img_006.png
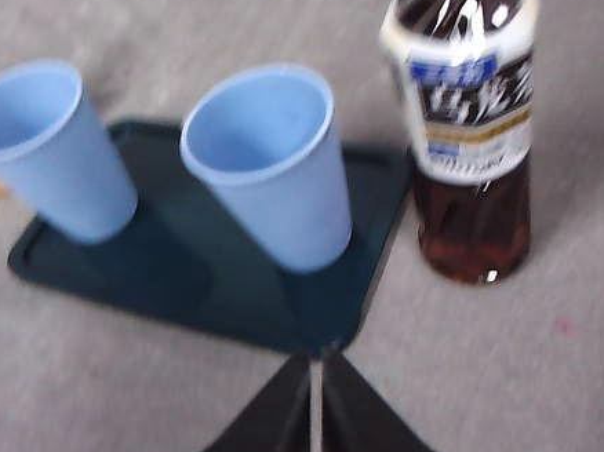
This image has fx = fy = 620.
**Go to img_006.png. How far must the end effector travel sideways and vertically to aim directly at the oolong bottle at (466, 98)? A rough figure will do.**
0.06 m right and 0.03 m up

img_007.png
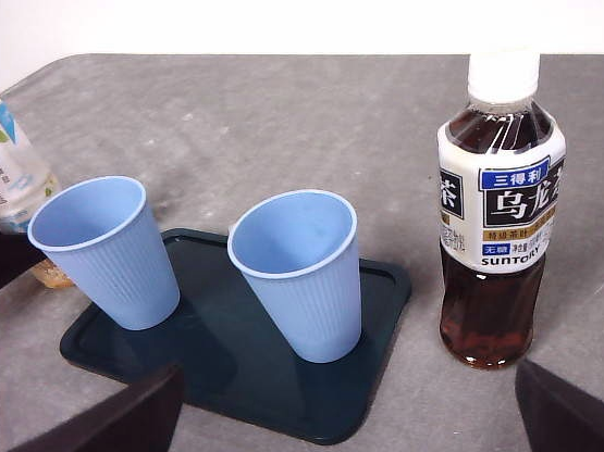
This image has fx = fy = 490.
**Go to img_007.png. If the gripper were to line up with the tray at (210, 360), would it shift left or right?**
left

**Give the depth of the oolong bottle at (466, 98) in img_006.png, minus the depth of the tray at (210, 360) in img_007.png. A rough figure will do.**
-0.13 m

